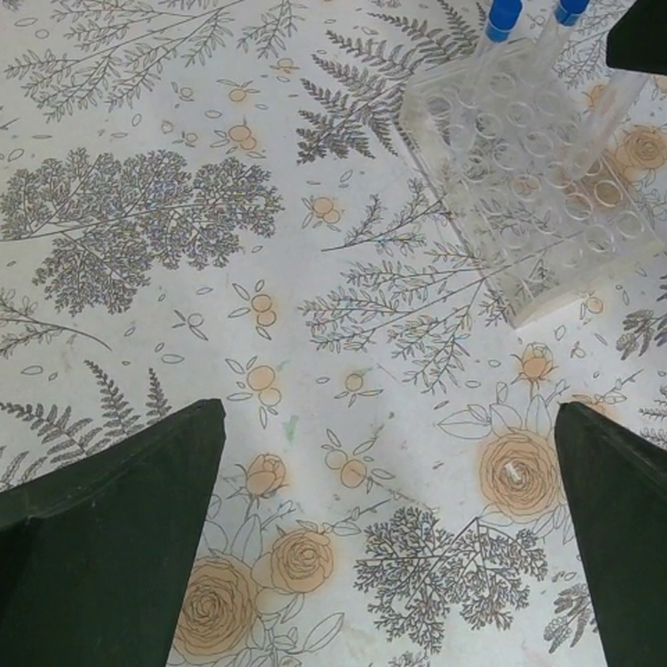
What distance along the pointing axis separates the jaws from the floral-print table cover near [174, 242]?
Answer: Still 14 cm.
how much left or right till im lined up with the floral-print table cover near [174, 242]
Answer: Roughly 11 cm to the left for the floral-print table cover near [174, 242].
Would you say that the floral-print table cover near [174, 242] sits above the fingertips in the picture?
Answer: Yes.
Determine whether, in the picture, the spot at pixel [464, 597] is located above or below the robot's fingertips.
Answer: The spot at pixel [464, 597] appears below the robot's fingertips in the picture.
